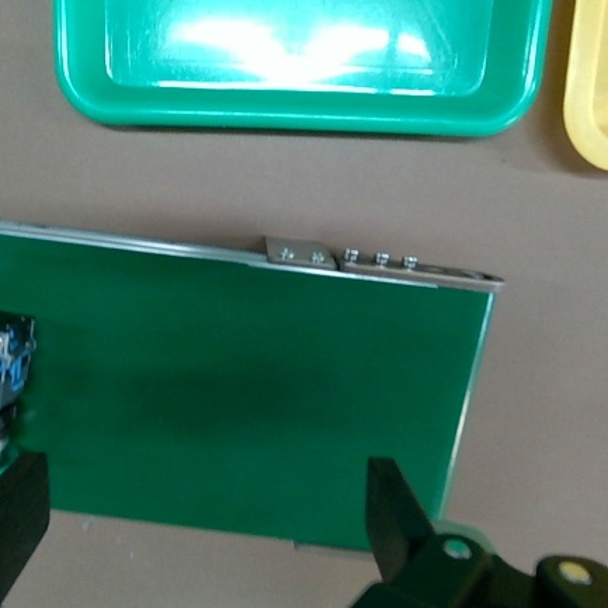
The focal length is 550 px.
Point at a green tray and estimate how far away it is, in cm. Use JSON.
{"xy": [374, 32], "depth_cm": 29.6}
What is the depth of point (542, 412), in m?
0.344
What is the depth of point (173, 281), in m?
0.262
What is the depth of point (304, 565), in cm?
37.8
